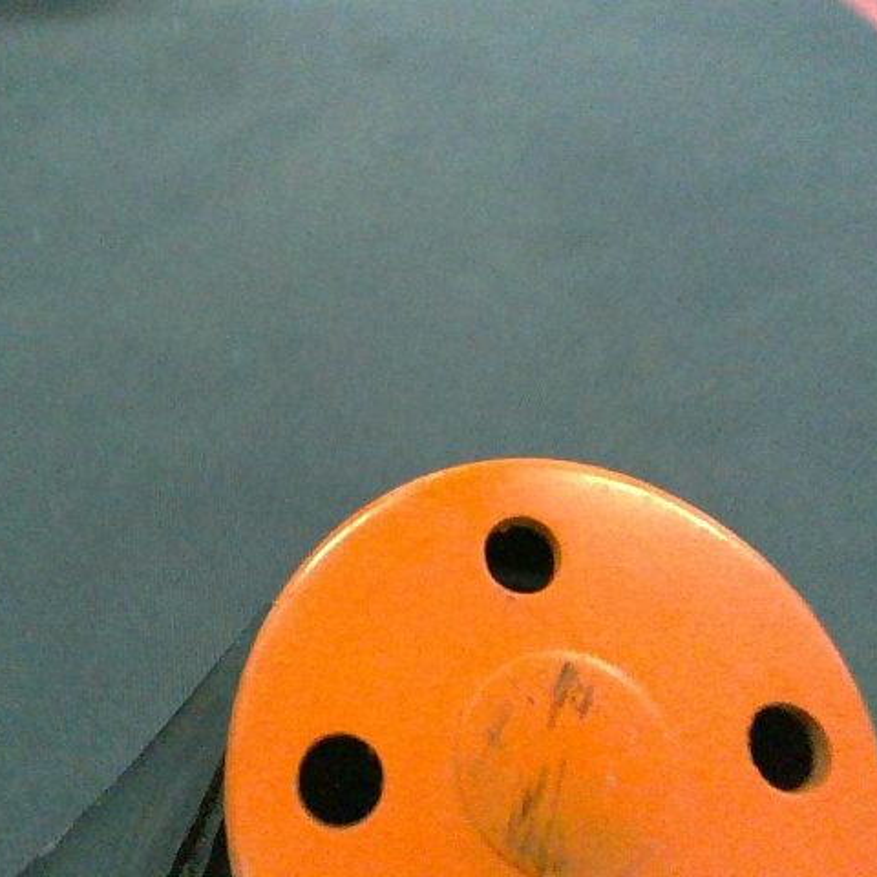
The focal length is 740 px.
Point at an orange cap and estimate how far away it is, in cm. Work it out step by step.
Position in the image: (530, 671)
Edge pixels: (245, 668), (846, 668)
Apparent size = 846 − 245 = 601 px
Physical size ≈ 5.5 cm
Distance from the camera = focal length × physical size / apparent size = 740 × 5.5 / 601 = 6.8 cm
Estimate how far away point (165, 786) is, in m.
0.067
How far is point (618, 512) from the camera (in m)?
0.068
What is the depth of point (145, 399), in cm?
34.0
